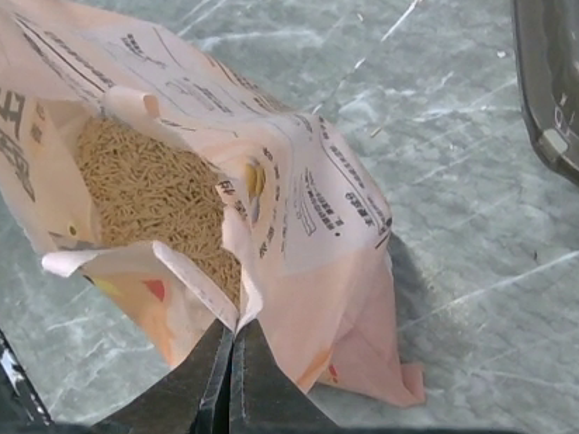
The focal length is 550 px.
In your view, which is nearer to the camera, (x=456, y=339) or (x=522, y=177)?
(x=456, y=339)

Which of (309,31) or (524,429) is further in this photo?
(309,31)

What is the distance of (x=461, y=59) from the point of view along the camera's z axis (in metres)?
0.35

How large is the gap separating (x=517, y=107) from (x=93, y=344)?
0.988ft

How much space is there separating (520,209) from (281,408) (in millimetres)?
252

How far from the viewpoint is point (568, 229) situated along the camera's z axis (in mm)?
289

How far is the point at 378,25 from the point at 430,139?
9.4 cm

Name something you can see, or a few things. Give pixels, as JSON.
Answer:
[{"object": "bag", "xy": [316, 194]}, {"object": "clean litter", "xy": [148, 187]}]

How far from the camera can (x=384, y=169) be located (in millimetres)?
336

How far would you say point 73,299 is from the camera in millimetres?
380

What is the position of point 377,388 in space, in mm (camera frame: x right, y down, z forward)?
(43, 84, 268)

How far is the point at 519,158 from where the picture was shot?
31.2cm

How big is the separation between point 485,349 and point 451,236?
0.06m

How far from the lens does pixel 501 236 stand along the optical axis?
0.981 feet

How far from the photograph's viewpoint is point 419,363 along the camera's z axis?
0.29 m

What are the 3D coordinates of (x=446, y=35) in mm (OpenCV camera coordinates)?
(96, -111, 357)

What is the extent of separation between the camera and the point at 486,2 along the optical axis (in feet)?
1.17

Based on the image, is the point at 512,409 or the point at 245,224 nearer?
the point at 245,224
